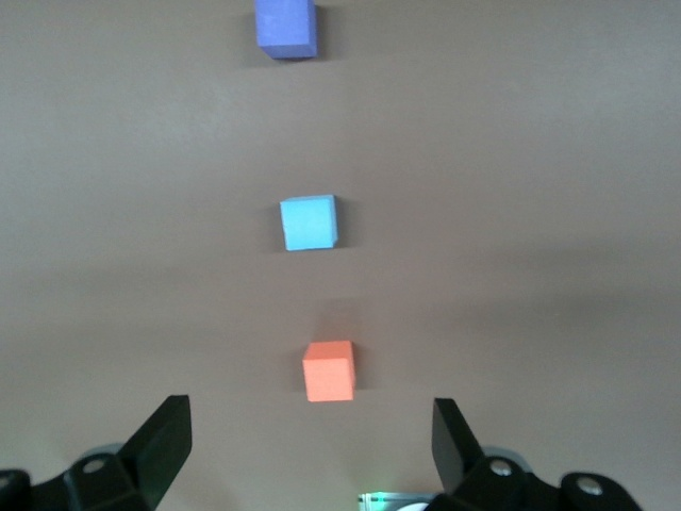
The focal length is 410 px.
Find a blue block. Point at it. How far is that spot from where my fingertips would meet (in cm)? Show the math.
Where the fingertips would meet: at (316, 407), depth ≈ 16.4 cm
Blue block: at (284, 21), depth ≈ 45.3 cm
Forward = object depth - fingertip depth = 45.3 - 16.4 = 28.9 cm
Right of the fingertips ≈ -5.4 cm
Down from the fingertips ≈ -32.0 cm
Total distance = √(forward² + right² + down²) = √(28.9² + (-5.4)² + (-32.0)²) = 43.5 cm
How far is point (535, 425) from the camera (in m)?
0.62
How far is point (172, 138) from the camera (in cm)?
55.4
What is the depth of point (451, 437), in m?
0.12
